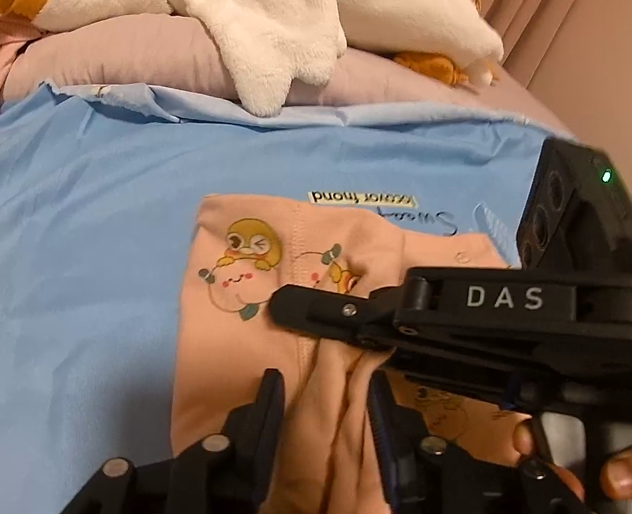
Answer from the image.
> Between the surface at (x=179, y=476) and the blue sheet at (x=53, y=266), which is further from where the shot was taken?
the blue sheet at (x=53, y=266)
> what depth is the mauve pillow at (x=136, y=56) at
approx. 27.7 centimeters
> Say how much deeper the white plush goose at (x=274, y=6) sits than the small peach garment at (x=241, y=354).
approx. 16.5 centimeters
